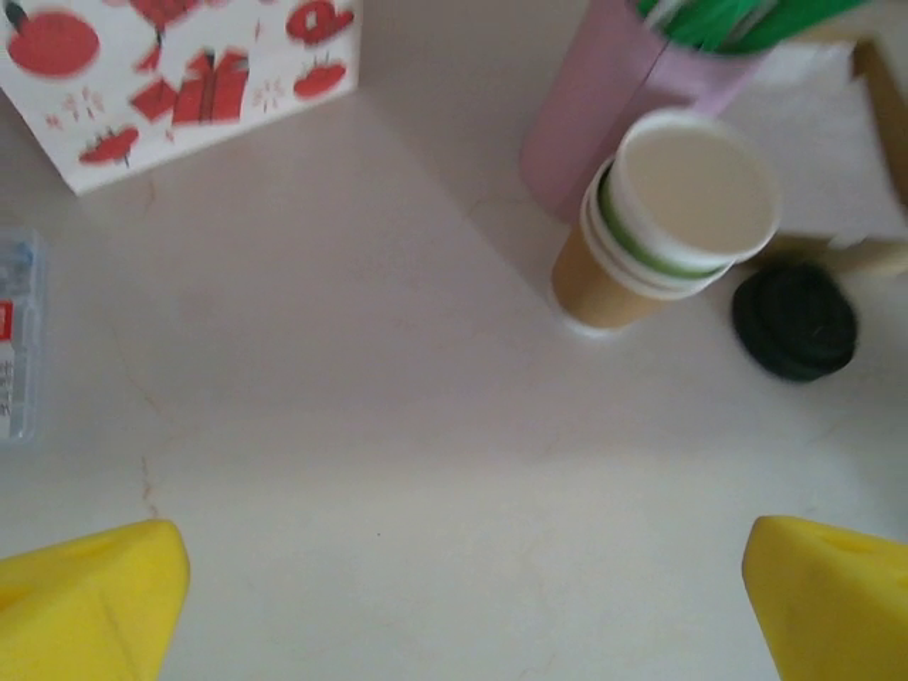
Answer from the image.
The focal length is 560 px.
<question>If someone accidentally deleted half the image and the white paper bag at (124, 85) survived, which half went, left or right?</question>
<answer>right</answer>
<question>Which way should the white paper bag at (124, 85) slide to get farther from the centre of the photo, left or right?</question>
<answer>left</answer>
